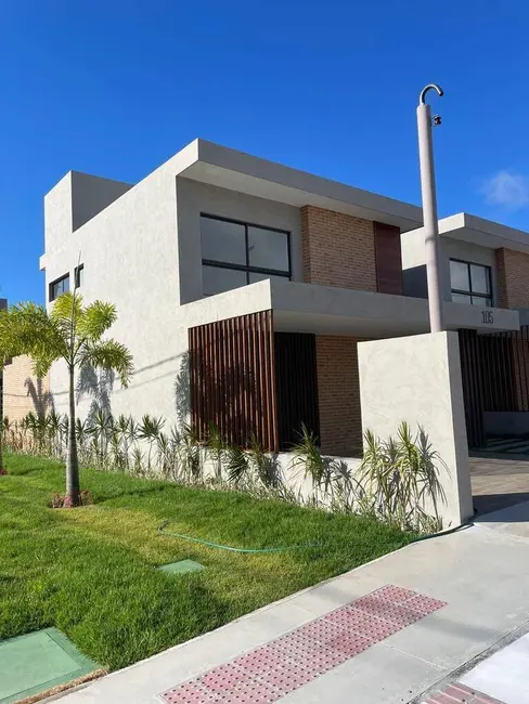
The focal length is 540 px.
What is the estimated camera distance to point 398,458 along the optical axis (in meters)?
6.78

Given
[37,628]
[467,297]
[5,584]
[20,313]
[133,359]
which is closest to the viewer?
[37,628]

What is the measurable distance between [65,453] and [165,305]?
19.2 feet

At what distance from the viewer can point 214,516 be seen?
7.44 meters

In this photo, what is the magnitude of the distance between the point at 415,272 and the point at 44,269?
12.5 m

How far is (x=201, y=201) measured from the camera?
1143cm

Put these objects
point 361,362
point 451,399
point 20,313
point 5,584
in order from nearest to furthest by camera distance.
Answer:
point 5,584
point 451,399
point 361,362
point 20,313

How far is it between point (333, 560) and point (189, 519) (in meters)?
2.58

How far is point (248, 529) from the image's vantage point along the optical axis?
22.0 feet

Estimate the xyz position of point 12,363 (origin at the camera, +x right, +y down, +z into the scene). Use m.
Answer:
(-9.22, 0.42, 19.92)

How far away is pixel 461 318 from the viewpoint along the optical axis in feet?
40.6

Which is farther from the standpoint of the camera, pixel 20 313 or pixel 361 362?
pixel 20 313

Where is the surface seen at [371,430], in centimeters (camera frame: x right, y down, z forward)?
(143, 105, 730)

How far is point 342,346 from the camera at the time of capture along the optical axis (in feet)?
44.9

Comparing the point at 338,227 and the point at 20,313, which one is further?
the point at 338,227

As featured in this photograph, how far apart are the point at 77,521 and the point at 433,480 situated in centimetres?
496

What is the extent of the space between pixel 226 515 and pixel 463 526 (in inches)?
120

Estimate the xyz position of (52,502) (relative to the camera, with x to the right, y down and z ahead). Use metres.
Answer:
(-3.57, 2.53, 9.18)

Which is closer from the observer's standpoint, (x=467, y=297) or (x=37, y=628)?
(x=37, y=628)

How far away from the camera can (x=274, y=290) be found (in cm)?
877

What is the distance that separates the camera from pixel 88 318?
10.0 m

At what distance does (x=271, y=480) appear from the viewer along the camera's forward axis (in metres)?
8.50

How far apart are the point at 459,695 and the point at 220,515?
4638 millimetres
